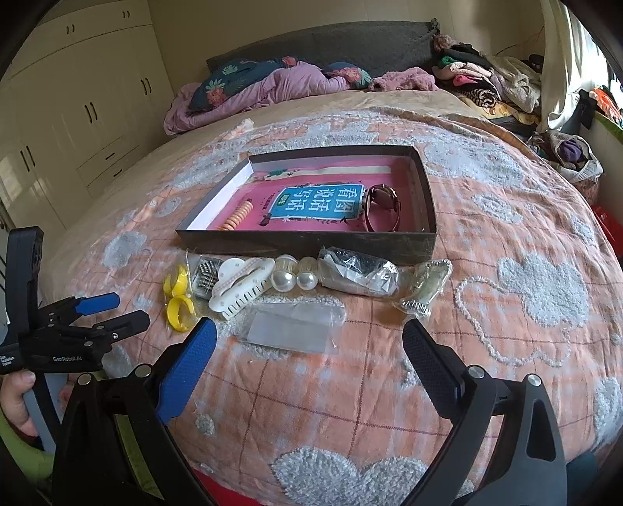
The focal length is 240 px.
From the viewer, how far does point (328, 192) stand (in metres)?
0.328

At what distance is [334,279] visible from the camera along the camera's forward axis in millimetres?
207

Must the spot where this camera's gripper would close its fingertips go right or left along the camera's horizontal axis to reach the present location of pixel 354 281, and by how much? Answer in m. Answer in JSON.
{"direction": "right", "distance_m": 0.037}

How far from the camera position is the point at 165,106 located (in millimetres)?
2056

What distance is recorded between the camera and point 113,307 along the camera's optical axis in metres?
0.208

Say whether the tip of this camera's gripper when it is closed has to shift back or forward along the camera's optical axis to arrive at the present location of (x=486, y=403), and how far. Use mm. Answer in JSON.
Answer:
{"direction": "back", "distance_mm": 82}

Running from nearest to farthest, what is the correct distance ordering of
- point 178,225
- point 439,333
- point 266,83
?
point 439,333
point 178,225
point 266,83

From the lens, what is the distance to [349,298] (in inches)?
8.35

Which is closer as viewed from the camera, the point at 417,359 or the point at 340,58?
the point at 417,359

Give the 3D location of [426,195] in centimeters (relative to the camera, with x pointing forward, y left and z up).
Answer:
(24.4, -13.4, 6.9)

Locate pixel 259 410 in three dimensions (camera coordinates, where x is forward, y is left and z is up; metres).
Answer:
(0.151, 0.038, -0.117)

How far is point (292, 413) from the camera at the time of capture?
0.478ft

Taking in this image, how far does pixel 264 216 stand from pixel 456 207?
10.03 inches

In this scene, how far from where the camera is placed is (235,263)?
0.756ft

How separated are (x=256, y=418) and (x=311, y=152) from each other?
1.294ft

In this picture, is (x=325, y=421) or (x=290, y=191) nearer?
(x=325, y=421)

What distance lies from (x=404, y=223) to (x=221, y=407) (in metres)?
0.262

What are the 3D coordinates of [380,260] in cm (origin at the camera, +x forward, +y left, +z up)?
(20.3, -6.2, -0.4)

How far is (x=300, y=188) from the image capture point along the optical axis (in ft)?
1.187

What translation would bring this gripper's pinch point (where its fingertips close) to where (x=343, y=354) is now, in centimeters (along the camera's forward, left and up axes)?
(4.4, -2.5, -4.0)

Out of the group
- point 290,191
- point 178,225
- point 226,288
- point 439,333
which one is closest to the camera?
point 439,333

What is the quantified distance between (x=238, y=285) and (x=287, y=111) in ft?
3.399

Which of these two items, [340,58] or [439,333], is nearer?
[439,333]

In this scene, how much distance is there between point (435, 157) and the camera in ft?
1.246

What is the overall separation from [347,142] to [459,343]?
1.551 ft

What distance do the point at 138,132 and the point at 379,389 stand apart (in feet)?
9.442

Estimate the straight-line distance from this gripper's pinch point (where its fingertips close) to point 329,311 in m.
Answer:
0.056
